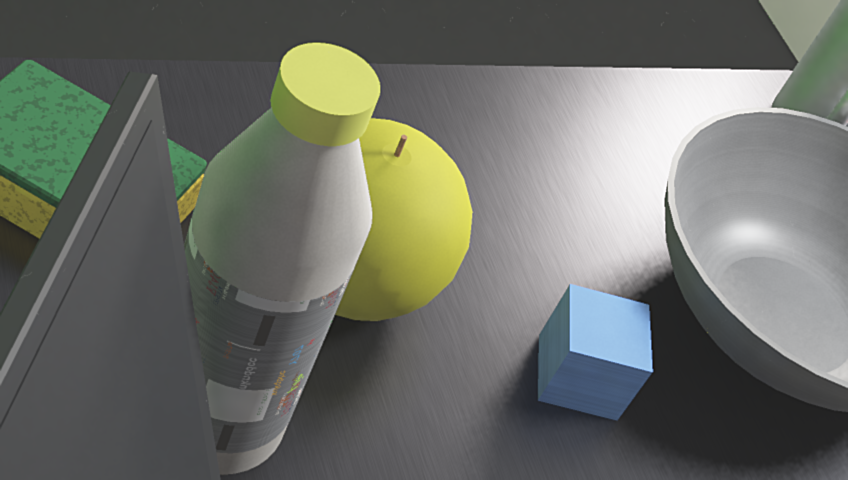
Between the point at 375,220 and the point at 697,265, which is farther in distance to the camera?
the point at 697,265

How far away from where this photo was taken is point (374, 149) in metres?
0.54

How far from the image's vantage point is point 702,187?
66.5 centimetres

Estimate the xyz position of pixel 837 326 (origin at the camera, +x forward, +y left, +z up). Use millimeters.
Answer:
(664, -198, -41)

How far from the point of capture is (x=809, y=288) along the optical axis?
67.6cm

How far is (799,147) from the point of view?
68.4 cm

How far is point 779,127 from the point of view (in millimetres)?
677

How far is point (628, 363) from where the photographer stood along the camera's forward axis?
563 millimetres

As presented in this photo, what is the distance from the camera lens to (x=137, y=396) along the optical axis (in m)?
0.39

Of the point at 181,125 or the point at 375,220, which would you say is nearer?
the point at 375,220

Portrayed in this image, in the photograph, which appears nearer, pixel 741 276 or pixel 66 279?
pixel 66 279

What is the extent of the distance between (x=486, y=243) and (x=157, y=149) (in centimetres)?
27.8

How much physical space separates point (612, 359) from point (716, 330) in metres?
0.06

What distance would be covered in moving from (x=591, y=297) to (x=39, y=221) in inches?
8.91

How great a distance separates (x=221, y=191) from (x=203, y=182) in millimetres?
13

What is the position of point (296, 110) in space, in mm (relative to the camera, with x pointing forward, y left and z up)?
(399, 37, 37)

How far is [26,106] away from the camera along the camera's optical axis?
56.3 centimetres

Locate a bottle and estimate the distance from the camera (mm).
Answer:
[279,246], 422 mm
